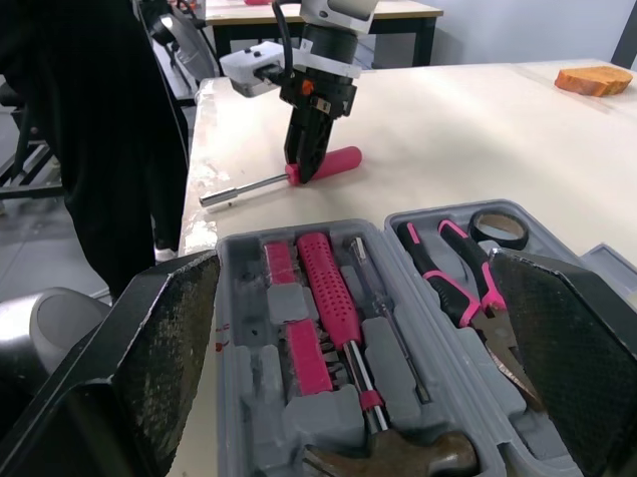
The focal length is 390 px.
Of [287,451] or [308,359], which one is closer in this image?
[287,451]

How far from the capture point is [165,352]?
67 mm

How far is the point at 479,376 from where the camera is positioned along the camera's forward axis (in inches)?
7.90

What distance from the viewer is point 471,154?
428 millimetres

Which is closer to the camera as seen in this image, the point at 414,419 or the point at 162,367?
the point at 162,367

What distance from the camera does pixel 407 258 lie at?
270 millimetres

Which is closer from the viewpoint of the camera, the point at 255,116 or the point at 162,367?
the point at 162,367

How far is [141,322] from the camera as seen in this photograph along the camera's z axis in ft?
0.203

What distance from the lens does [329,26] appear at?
316mm

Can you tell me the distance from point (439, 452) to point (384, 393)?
0.037 metres

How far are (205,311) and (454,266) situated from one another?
0.215 metres

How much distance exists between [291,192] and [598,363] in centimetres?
32.7

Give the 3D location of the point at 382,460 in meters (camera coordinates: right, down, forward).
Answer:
(0.028, 0.097, 0.170)

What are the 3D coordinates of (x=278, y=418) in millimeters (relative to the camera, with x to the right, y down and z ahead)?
(-20, 88, 192)

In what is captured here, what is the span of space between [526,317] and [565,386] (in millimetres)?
17

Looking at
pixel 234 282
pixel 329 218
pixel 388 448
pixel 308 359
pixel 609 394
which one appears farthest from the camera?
pixel 329 218

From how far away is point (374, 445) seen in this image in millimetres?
175

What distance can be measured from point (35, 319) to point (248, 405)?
0.226m

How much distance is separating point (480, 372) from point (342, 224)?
14.0 centimetres

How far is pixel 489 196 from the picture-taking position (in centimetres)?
35.8

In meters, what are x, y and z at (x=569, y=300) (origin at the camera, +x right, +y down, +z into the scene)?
(0.045, 0.011, 0.070)

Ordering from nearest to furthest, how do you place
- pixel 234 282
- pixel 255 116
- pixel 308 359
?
pixel 308 359 < pixel 234 282 < pixel 255 116

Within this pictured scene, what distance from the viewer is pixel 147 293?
68 millimetres
